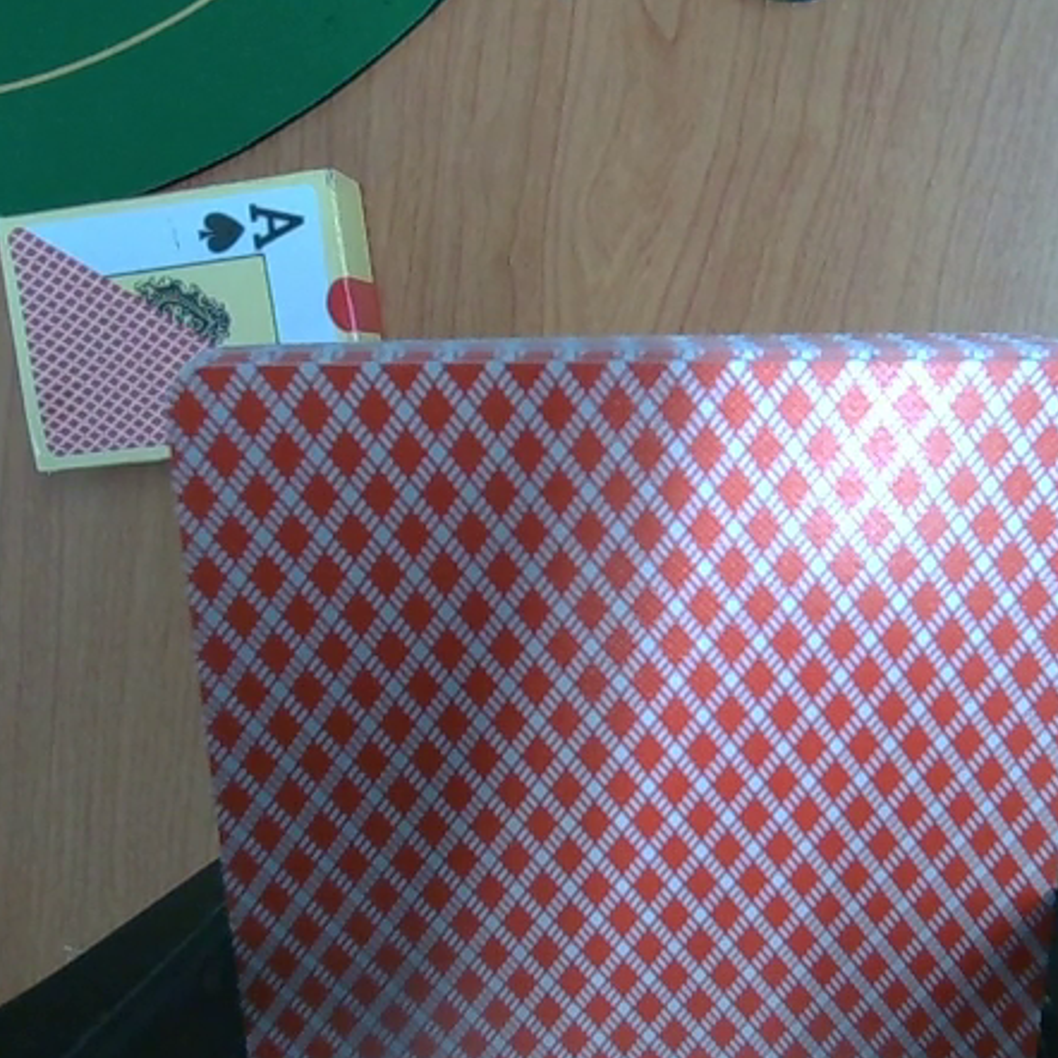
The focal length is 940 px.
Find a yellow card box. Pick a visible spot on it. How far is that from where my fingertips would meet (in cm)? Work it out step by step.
Where the fingertips would meet: pixel (656, 866), depth ≈ 9.5 cm
Yellow card box: pixel (123, 290), depth ≈ 23.1 cm
Forward = object depth - fingertip depth = 23.1 - 9.5 = 13.6 cm
Right of the fingertips ≈ -13.1 cm
Down from the fingertips ≈ -9.4 cm
Distance = sqrt(forward^2 + right^2 + down^2) = sqrt(13.6^2 + (-13.1)^2 + (-9.4)^2) = 21.1 cm
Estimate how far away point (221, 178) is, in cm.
24.4
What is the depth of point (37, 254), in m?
0.232
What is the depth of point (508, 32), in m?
0.229
